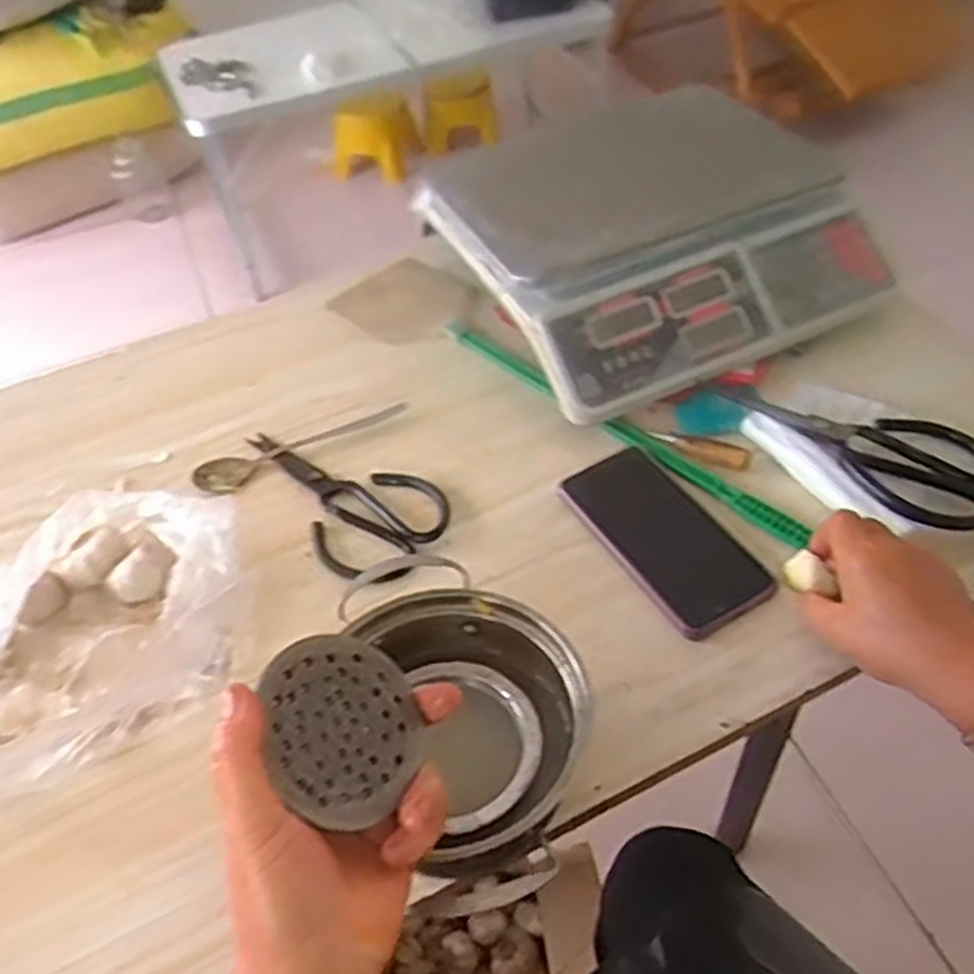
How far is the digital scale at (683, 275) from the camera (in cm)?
81.5
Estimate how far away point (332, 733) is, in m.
0.39
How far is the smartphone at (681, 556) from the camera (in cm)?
64.2
